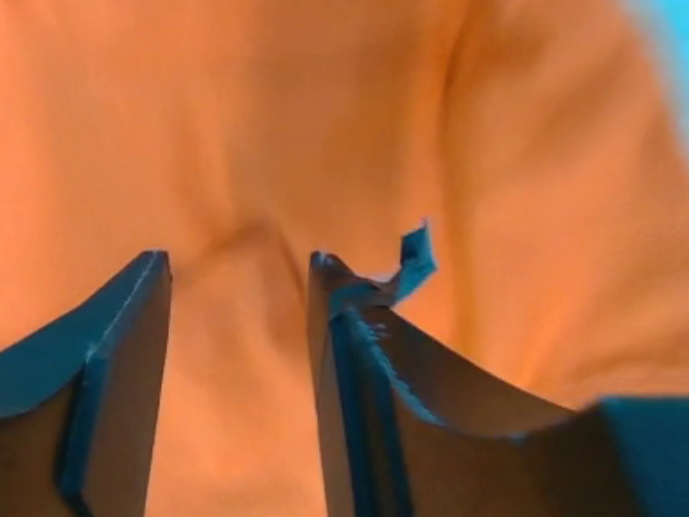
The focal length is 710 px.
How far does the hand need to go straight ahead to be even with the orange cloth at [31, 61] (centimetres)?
8.6 cm
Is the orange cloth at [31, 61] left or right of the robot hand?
left
